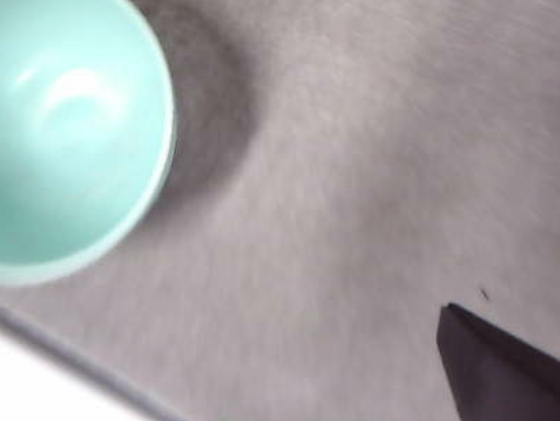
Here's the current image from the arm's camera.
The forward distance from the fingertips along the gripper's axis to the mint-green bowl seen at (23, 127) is 0.168 m.
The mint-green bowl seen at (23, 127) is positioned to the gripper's left.
